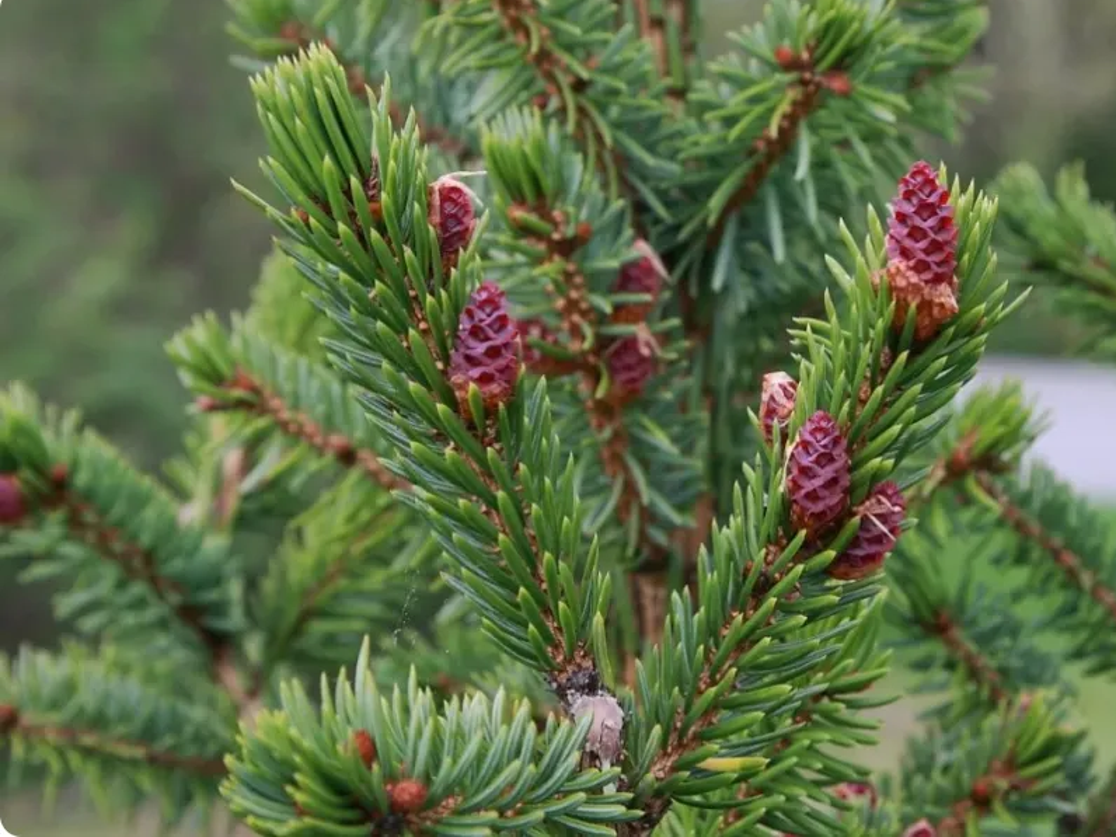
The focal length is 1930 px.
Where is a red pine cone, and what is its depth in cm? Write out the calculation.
Pixel: (487, 348)
Endpoints: (487, 407), (488, 282)
Size in pixels = √((488 − 487)² + (407 − 282)²) = 125 px
Actual size ≈ 1.7 cm
Distance from the camera = focal length × actual size / size in pixels = 1930 × 1.7 / 125 = 26.2 cm
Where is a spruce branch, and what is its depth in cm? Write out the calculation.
Pixel: (439, 375)
Endpoints: (288, 60), (590, 694)
Size in pixels = √((590 − 288)² + (694 − 60)²) = 702 px
Actual size ≈ 9.9 cm
Distance from the camera = focal length × actual size / size in pixels = 1930 × 9.9 / 702 = 27.2 cm
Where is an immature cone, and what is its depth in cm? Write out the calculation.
Pixel: (923, 251)
Endpoints: (917, 161), (926, 339)
Size in pixels = √((926 − 917)² + (339 − 161)²) = 178 px
Actual size ≈ 2.5 cm
Distance from the camera = focal length × actual size / size in pixels = 1930 × 2.5 / 178 = 27.1 cm
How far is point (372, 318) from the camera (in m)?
0.271
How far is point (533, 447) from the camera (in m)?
0.279
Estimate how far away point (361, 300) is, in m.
0.269
